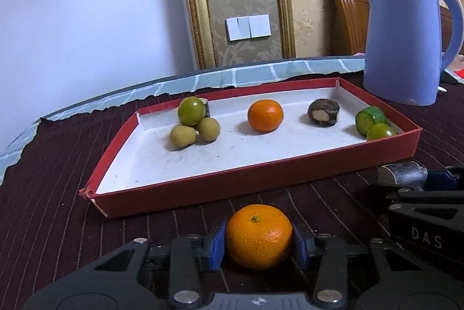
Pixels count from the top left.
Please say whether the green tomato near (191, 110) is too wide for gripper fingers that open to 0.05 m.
no

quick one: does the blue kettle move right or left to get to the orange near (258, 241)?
left

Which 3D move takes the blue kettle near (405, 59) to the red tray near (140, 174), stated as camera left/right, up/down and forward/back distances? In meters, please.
left: 0.362, then down: 0.179, then back: 0.071

